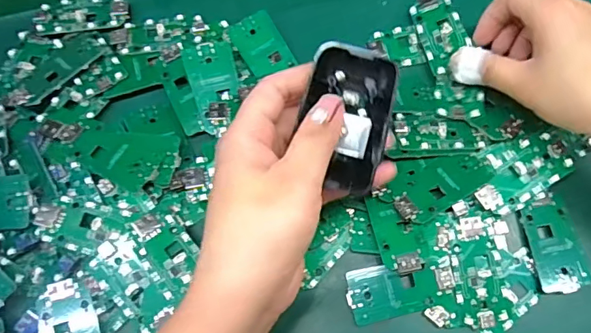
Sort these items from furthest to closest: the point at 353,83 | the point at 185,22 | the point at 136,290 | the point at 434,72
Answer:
the point at 185,22, the point at 434,72, the point at 136,290, the point at 353,83

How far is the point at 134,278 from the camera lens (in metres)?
0.29

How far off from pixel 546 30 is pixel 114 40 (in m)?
0.28

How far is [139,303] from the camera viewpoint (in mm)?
289

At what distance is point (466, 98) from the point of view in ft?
1.01

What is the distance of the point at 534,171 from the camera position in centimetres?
28.4

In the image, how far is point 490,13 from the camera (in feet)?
0.99

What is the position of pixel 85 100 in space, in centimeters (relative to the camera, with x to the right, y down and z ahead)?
(-13.9, -4.5, 33.6)

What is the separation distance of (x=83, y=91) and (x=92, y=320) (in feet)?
0.49

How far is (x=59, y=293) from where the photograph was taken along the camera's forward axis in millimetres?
291

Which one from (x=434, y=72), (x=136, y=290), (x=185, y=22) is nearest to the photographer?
(x=136, y=290)

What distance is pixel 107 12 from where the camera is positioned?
35.8 centimetres

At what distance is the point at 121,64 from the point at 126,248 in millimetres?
130

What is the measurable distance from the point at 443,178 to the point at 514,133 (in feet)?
0.18

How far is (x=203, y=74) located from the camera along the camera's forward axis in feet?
1.06

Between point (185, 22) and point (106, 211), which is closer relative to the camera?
point (106, 211)

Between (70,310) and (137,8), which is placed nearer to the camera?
(70,310)

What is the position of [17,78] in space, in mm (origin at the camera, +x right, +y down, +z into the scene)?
(-188, -60, 346)

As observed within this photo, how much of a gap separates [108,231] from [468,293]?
22.0 centimetres

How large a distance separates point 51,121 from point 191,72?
95 millimetres

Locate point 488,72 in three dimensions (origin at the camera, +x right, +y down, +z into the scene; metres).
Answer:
(0.121, -0.058, 0.285)

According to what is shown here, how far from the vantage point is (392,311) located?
0.919ft
